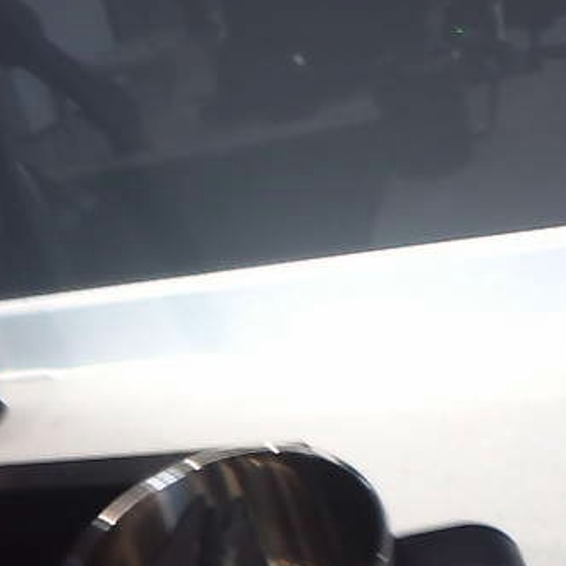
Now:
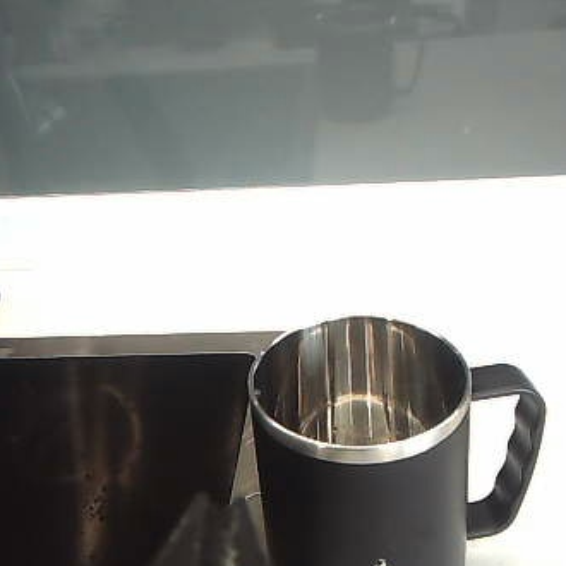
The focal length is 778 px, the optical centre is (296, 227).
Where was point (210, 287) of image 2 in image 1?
[225, 386]
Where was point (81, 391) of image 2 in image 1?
[55, 527]
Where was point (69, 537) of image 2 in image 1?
out of view
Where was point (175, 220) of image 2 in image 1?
[188, 309]
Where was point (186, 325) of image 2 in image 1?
[185, 436]
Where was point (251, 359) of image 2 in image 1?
hidden
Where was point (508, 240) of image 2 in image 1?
out of view
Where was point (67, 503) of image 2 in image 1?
out of view
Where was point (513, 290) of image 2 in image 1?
out of view
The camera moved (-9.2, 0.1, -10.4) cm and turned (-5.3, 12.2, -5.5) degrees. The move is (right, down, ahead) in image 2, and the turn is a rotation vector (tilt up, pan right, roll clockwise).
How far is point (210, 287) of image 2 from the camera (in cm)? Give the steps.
Same point in image 1: (225, 386)
Lens distortion: small
Corrected for the turn = (225, 386) rotated by (5.3, -12.2, 5.5) degrees = (42, 302)
Parallax in x = 42 - 210 = -168 px
Pixels from centre = 42 - 296 = -254 px
Depth = (focal length * move right - pixels from centre * move ahead) / parallax = (778 * (-9.2) - (-254) * (-10.4)) / (-168) = (-7157.6 - 2641.6) / (-168) = -9799.2 / (-168) = 58.3 cm
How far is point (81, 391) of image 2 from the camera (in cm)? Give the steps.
Same point in image 1: (55, 527)
Lens distortion: small
Corrected for the turn = (55, 527) rotated by (5.3, -12.2, 5.5) degrees = (-159, 438)
Parallax in x = -159 - 81 = -240 px
Pixels from centre = -159 - 296 = -455 px
Depth = (focal length * move right - pixels from centre * move ahead) / parallax = (778 * (-9.2) - (-455) * (-10.4)) / (-240) = (-7157.6 - 4732) / (-240) = -11889.6 / (-240) = 49.5 cm
